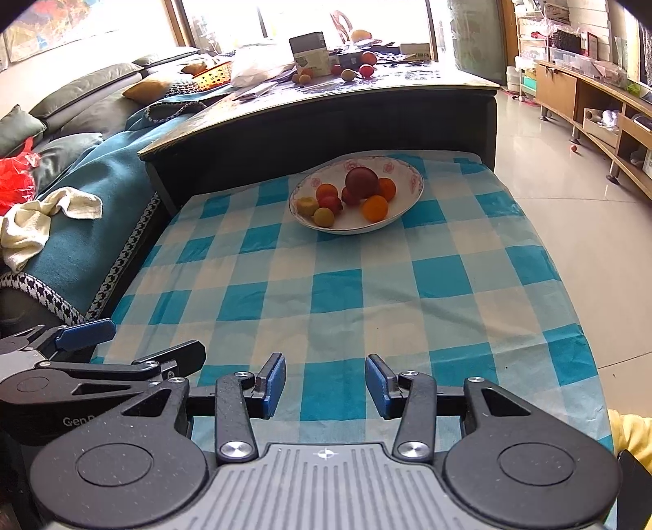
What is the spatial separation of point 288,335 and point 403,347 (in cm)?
11.3

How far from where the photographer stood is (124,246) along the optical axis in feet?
1.457

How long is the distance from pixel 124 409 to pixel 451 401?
0.317 ft

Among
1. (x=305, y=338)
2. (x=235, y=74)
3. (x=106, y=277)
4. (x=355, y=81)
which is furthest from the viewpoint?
(x=235, y=74)

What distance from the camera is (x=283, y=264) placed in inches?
14.63

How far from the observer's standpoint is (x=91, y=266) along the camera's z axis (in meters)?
0.366

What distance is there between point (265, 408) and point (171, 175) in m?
0.570

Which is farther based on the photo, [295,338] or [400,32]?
[400,32]

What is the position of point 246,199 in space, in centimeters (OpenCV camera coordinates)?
(-13.7, -15.2, 49.6)

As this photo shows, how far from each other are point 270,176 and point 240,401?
1.625 feet

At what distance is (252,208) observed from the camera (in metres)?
0.477

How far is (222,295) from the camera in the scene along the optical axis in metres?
0.358

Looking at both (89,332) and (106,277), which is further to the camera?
(106,277)

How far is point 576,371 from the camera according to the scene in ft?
0.615

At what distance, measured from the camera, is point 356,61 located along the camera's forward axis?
0.637m

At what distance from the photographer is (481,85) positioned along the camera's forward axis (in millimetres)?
333

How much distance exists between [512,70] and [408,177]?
2.370 meters

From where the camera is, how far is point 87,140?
2.403 ft

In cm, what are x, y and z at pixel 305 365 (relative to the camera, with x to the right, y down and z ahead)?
(-1.9, 7.0, 27.0)

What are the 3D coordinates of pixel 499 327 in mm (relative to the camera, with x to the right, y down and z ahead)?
(157, 36, 241)

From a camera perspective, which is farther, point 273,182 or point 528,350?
point 273,182

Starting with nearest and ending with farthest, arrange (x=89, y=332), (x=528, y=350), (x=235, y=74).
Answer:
(x=89, y=332) → (x=528, y=350) → (x=235, y=74)

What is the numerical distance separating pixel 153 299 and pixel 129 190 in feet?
0.799
